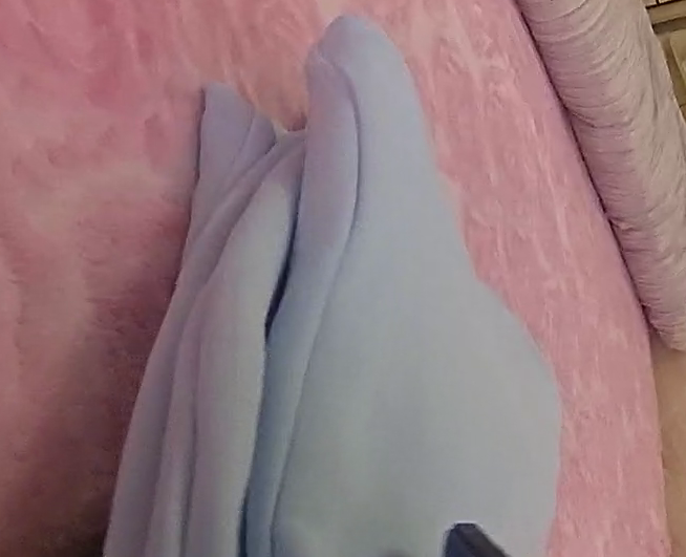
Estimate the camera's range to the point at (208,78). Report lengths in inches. 9.3 inches
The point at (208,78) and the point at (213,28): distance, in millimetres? 23 millimetres
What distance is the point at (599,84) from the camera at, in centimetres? 99.4 centimetres
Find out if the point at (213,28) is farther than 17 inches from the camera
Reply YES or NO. NO
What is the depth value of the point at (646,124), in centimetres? 106.2 centimetres
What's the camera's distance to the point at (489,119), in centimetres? 61.7 centimetres
